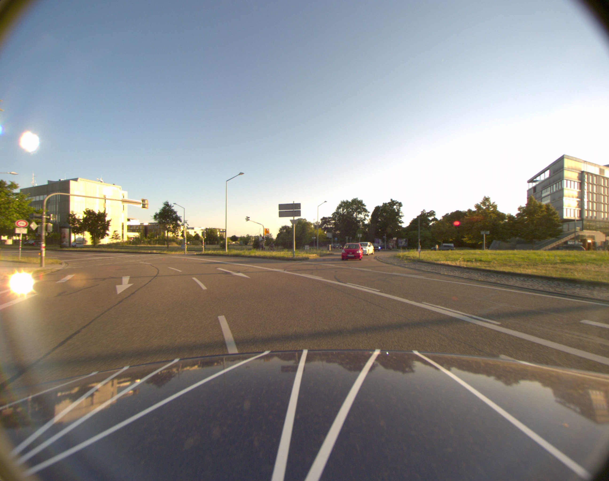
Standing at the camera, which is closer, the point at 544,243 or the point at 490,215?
the point at 490,215

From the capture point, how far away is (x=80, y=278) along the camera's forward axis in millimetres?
10674

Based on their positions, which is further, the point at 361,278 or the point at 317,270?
the point at 317,270

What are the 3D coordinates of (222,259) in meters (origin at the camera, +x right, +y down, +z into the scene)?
(-7.82, 1.61, 20.19)

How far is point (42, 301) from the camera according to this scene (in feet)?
21.1

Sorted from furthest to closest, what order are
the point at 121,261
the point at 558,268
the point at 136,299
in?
the point at 121,261 > the point at 558,268 > the point at 136,299

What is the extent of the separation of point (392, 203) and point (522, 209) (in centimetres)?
2915

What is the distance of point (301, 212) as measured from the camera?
18.8m

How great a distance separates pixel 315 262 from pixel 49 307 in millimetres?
12987

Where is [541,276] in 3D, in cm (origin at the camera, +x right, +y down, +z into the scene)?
(901, 127, 816)

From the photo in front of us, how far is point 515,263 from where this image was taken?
12.1 meters

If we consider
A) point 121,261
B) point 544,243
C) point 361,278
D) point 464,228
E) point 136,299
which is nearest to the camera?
point 136,299

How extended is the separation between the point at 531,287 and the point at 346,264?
30.2 feet

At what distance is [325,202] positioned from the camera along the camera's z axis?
44.5 m

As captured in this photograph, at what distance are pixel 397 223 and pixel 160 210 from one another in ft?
216

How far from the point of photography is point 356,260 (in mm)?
18056

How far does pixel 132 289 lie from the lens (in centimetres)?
798

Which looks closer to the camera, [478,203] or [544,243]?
[478,203]

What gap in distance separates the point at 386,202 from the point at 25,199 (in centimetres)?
7695

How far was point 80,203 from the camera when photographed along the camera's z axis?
79571 mm

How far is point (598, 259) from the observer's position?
508 inches

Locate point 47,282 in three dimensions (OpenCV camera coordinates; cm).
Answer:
(-1195, 182, 989)

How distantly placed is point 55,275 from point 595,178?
12869 centimetres
